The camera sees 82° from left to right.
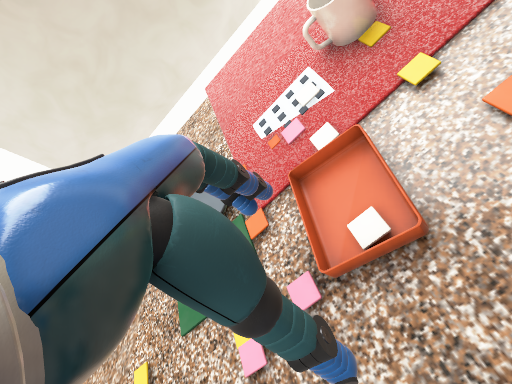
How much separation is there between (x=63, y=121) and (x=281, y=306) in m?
3.904

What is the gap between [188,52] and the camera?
3.173 metres

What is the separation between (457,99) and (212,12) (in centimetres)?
319.2

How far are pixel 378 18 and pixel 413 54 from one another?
5.53 inches

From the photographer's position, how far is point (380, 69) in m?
0.494

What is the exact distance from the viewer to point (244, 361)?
1.421ft

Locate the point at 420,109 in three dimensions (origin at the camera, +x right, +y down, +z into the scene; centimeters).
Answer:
(23.7, -11.9, 42.3)

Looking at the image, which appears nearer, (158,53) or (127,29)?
(127,29)

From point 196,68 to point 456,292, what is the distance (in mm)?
3461

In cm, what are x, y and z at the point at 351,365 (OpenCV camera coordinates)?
(4.0, 7.3, 12.4)

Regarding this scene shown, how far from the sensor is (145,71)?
124.90 inches

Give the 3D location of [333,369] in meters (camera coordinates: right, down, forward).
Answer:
(0.031, 0.072, 0.119)

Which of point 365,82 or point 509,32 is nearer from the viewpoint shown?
point 509,32

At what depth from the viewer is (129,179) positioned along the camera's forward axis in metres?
0.081

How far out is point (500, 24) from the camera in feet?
1.295

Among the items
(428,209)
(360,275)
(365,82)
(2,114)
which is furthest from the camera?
(2,114)

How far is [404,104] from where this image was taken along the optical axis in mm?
444

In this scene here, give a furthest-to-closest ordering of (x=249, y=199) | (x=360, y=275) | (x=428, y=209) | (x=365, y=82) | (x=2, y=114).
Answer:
1. (x=2, y=114)
2. (x=365, y=82)
3. (x=360, y=275)
4. (x=428, y=209)
5. (x=249, y=199)

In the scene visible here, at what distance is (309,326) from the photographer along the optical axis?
0.369 feet

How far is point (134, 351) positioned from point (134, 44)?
312.4cm

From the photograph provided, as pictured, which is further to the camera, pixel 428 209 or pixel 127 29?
pixel 127 29

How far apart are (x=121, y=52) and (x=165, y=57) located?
42.9cm

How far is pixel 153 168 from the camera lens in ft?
0.308
